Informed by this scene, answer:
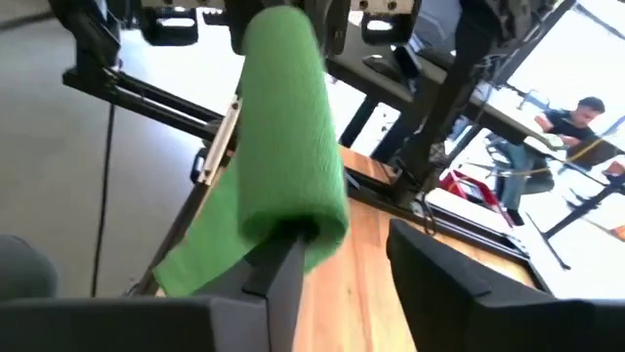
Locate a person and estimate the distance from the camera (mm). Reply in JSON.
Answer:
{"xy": [576, 123], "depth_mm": 2671}

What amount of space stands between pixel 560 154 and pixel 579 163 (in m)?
0.345

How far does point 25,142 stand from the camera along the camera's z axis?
127.0 cm

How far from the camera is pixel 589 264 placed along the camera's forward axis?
3004 mm

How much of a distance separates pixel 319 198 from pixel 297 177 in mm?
10

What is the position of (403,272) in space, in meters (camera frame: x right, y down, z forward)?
(0.024, 0.027, 0.090)

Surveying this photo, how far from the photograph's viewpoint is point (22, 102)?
4.622ft

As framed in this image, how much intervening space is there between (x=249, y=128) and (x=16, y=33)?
2416mm

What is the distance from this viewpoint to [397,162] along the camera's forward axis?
2.083ft

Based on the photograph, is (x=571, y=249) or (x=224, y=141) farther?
(x=571, y=249)

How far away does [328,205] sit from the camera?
0.321 ft

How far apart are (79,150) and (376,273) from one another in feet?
4.715

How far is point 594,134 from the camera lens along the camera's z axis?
254.3 cm

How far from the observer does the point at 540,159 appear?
288.0 centimetres

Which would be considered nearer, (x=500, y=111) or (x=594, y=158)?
(x=500, y=111)

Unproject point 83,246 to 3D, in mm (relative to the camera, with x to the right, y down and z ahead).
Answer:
(-812, 241, 1080)

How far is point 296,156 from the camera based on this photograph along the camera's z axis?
0.104m

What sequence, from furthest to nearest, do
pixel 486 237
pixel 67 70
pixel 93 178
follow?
pixel 93 178, pixel 486 237, pixel 67 70
